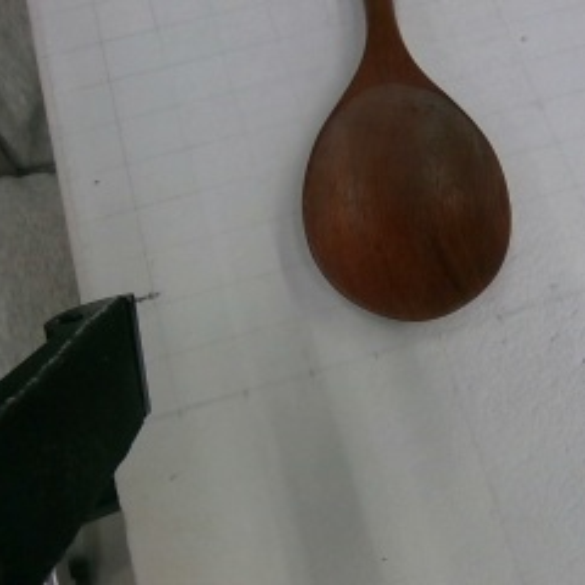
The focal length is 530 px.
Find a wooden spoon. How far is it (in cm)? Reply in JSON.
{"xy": [405, 188], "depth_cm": 19.0}
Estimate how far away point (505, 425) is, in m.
0.183
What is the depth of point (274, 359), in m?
0.188
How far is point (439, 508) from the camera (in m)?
0.176
